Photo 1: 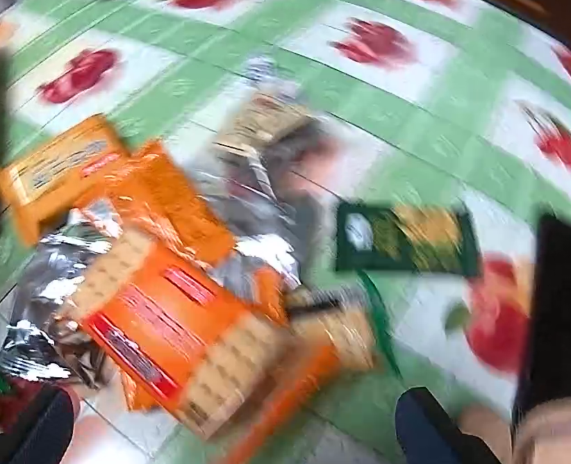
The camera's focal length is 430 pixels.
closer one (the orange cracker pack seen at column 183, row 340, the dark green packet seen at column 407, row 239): the orange cracker pack
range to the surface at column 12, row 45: 39 centimetres
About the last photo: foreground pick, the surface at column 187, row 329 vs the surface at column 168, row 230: the surface at column 187, row 329
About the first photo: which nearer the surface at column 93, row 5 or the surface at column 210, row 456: the surface at column 210, row 456
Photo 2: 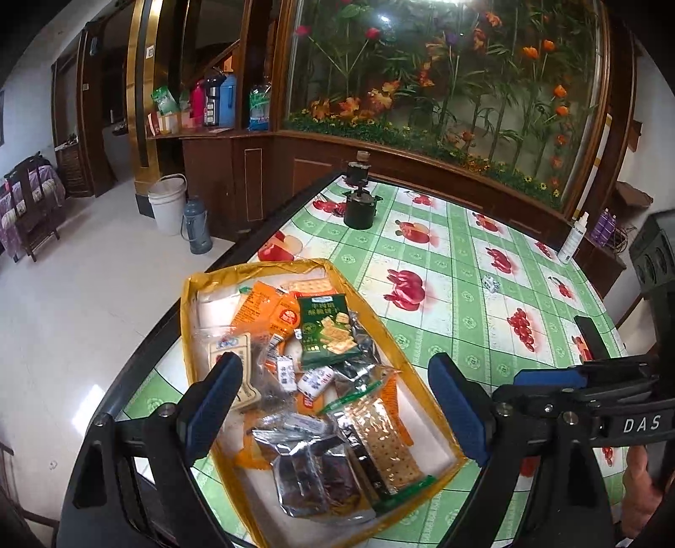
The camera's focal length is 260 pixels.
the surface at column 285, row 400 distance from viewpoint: 20 centimetres
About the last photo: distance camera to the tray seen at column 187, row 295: 24 centimetres
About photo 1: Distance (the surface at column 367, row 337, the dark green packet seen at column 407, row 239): 8 centimetres
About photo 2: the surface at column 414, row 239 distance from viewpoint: 49 centimetres
